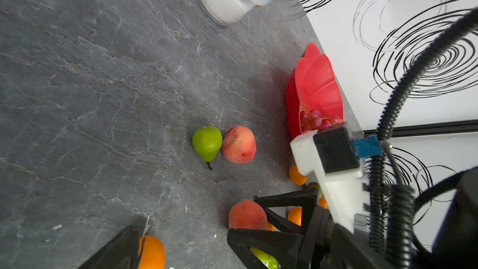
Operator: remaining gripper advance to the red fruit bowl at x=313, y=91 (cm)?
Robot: 38
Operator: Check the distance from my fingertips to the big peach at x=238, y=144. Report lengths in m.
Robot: 0.13
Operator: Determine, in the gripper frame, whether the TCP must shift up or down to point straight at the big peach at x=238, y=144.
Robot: down
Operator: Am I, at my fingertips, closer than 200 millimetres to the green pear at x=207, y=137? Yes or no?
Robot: yes
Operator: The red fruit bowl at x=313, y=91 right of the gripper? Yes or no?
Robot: yes
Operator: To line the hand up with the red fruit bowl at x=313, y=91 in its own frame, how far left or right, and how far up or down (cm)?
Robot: right by 19; down by 6
